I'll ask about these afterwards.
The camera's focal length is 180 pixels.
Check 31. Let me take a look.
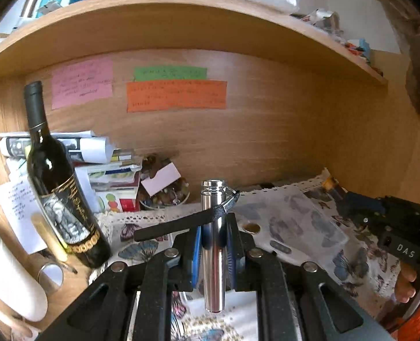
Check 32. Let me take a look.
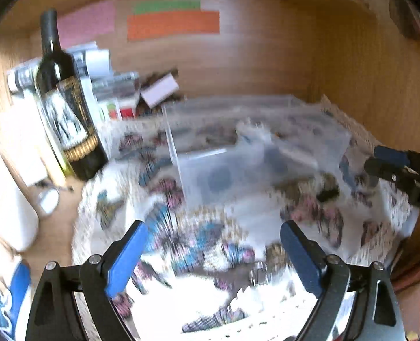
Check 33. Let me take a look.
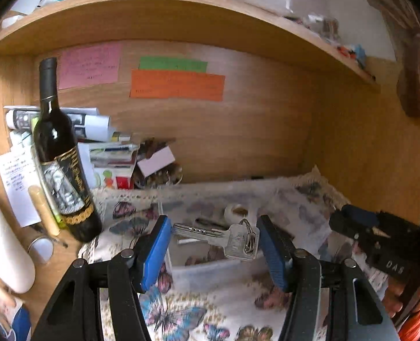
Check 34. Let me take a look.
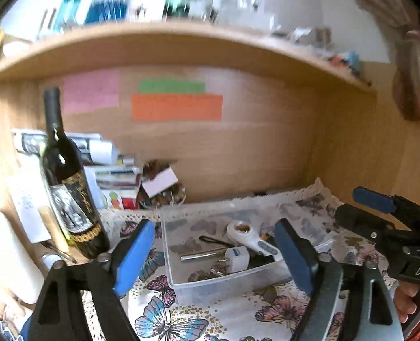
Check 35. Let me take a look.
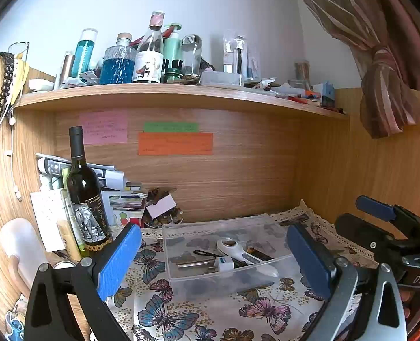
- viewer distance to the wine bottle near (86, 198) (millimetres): 254
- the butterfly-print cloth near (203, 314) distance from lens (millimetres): 215
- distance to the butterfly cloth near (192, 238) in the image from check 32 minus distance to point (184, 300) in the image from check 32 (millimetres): 49
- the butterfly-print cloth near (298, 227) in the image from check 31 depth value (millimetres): 321
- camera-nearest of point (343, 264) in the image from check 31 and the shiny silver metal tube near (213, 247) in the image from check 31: shiny silver metal tube near (213, 247) in the image from check 31
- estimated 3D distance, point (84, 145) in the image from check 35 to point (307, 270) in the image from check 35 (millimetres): 516
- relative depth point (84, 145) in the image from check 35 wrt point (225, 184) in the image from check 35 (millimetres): -144
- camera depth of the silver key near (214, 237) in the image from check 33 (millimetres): 113
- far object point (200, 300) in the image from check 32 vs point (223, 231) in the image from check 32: point (223, 231) in the image from check 32
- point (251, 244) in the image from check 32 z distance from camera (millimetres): 163
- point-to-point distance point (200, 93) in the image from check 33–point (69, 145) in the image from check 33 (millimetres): 282
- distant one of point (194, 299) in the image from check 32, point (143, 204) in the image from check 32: point (143, 204) in the image from check 32
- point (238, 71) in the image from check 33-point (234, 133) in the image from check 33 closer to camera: point (238, 71) in the image from check 33
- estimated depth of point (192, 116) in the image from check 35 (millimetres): 456
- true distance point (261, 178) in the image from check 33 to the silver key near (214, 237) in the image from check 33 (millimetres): 418
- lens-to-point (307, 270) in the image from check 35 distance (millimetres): 71
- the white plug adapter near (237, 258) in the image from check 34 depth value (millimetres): 240
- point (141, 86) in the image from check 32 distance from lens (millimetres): 293
